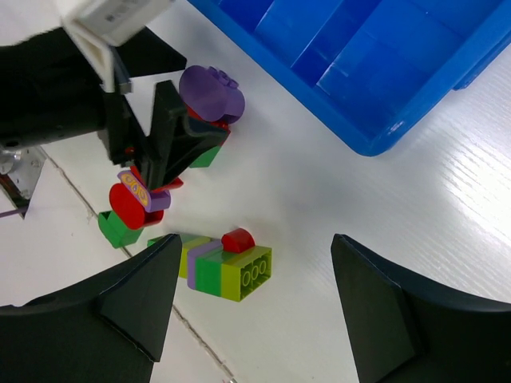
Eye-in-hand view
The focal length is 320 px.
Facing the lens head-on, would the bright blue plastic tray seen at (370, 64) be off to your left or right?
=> left
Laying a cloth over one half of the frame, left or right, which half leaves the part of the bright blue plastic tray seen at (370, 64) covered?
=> right
